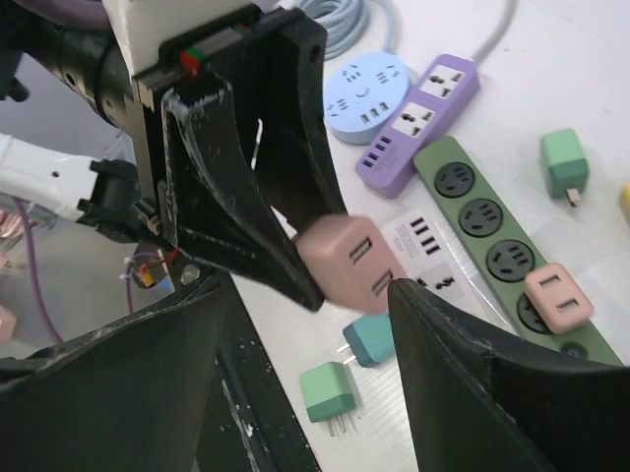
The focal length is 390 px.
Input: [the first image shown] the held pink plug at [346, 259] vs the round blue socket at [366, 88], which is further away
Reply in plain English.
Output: Comparing the held pink plug at [346, 259] with the round blue socket at [366, 88], the object at greater depth is the round blue socket.
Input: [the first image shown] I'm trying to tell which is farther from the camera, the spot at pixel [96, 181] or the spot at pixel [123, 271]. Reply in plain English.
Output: Of the two, the spot at pixel [96, 181] and the spot at pixel [123, 271], the farther is the spot at pixel [123, 271].
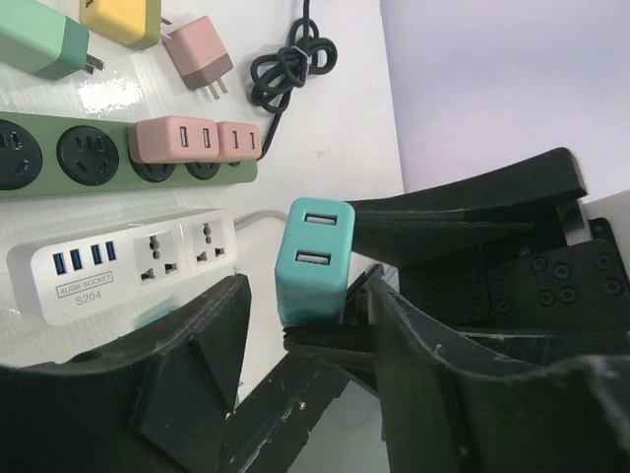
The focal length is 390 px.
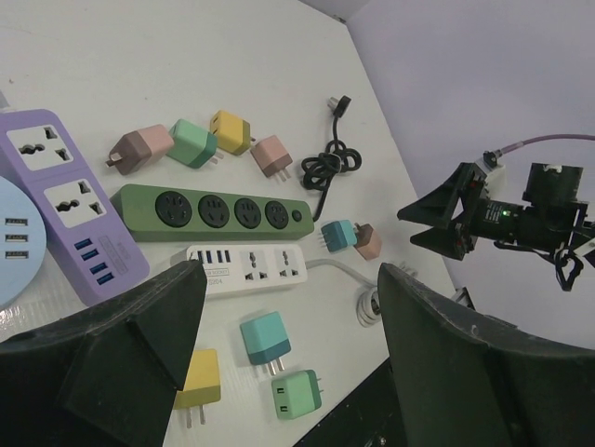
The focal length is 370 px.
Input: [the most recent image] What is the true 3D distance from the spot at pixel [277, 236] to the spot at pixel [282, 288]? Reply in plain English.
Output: The estimated distance from the spot at pixel [282, 288] to the spot at pixel [277, 236] is 6.6cm.
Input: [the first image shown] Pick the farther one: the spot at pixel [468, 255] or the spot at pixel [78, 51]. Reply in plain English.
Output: When the spot at pixel [468, 255] and the spot at pixel [78, 51] are compared by camera distance, the farther is the spot at pixel [468, 255].
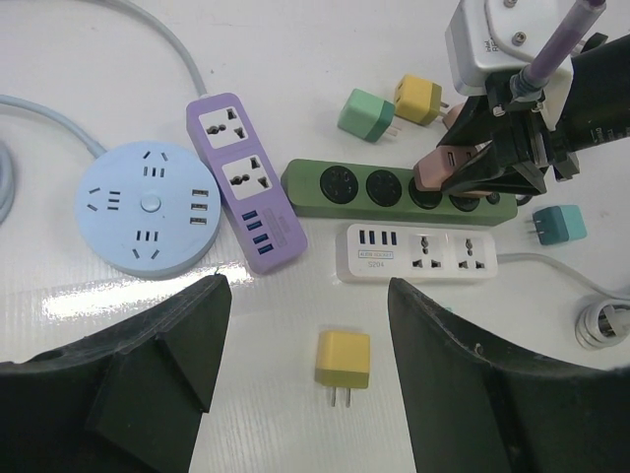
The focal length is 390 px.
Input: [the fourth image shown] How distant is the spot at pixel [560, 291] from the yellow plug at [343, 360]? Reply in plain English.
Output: Measured point to point, the yellow plug at [343, 360] and the spot at pixel [560, 291] are 28.0cm apart.
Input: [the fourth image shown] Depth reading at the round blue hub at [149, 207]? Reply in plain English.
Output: The round blue hub at [149, 207] appears at a camera distance of 29.9cm.
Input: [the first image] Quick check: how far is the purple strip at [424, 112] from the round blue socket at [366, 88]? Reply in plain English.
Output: The distance of the purple strip at [424, 112] from the round blue socket at [366, 88] is about 8.1cm.
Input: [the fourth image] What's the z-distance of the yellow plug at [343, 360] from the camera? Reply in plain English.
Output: From the lens, the yellow plug at [343, 360] is about 31.7cm away.
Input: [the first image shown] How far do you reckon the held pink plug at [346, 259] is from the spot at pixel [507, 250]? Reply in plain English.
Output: Measured in 3D, the distance from the held pink plug at [346, 259] to the spot at pixel [507, 250] is 21.7cm.
